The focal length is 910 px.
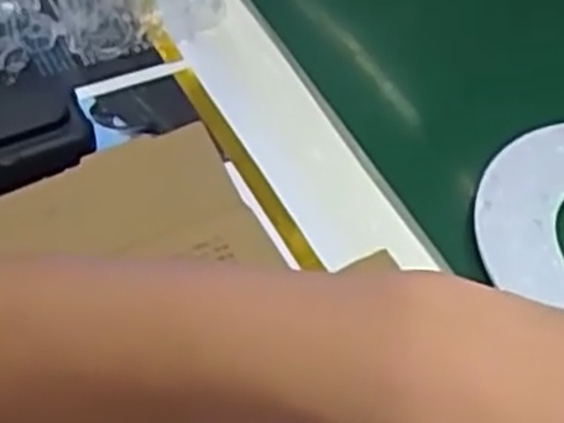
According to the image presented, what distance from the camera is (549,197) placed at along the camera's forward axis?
55.9 centimetres

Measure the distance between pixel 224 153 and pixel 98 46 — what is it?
4.44 inches

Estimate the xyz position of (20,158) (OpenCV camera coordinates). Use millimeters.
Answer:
(-142, -29, 487)

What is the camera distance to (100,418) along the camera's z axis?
31.4cm

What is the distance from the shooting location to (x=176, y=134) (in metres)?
0.521

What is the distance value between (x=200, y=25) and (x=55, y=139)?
0.156 m

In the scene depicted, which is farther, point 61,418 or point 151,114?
point 151,114

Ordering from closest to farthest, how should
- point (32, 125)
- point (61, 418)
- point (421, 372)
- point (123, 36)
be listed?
point (421, 372) → point (61, 418) → point (32, 125) → point (123, 36)

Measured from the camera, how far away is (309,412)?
268mm

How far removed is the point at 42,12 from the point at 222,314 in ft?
1.102

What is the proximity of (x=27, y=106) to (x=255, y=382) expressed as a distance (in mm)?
312

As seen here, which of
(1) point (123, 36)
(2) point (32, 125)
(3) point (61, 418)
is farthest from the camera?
(1) point (123, 36)

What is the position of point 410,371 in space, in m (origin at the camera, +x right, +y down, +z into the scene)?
(0.035, 0.044, 0.248)

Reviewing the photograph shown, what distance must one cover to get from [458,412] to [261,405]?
0.063 meters

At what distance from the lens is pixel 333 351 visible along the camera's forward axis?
0.855 ft

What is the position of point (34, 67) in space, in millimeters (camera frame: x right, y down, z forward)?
(-154, -89, 556)

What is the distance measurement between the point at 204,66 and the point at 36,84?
0.109 meters

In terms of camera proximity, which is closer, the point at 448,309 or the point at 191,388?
the point at 448,309

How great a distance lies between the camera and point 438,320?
0.825 feet

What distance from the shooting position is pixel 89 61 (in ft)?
1.842

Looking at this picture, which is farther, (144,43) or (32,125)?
(144,43)

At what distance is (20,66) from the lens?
550mm

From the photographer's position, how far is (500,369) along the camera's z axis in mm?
243
